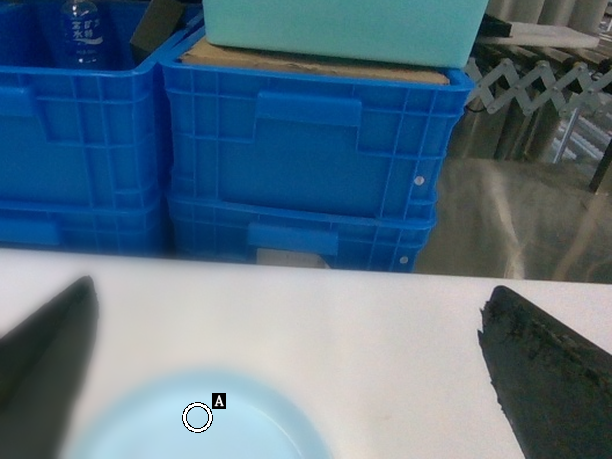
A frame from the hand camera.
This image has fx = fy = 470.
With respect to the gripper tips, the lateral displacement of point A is 50 mm left.
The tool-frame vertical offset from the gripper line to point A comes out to 258 mm down.
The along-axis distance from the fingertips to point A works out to 142 mm.
